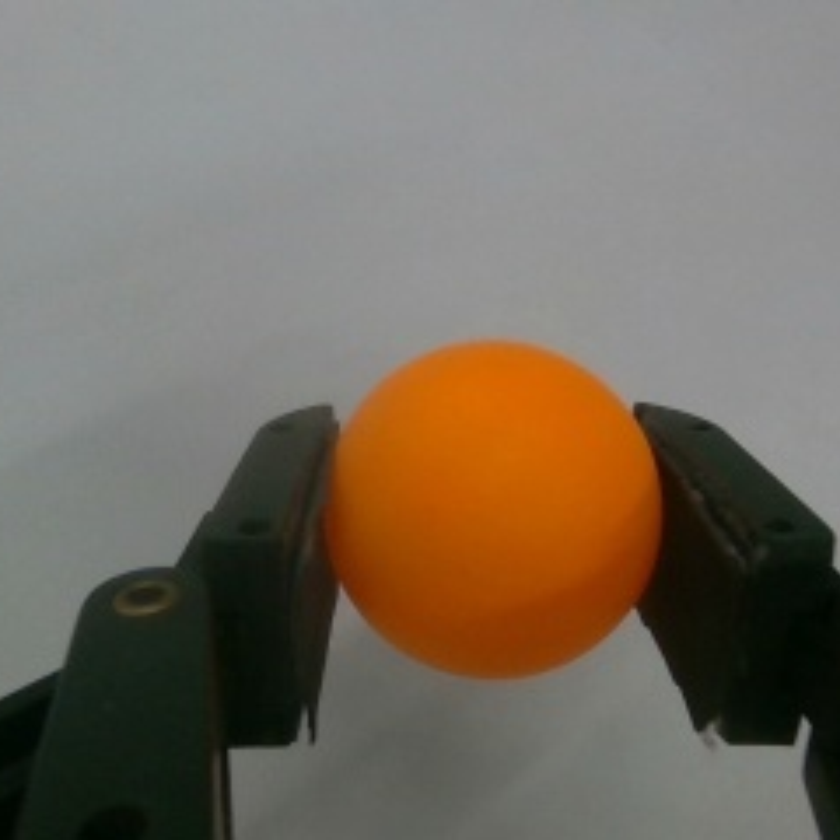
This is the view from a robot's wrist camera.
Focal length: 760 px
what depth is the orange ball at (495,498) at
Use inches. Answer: 2.7 in
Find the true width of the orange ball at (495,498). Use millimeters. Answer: 33 mm
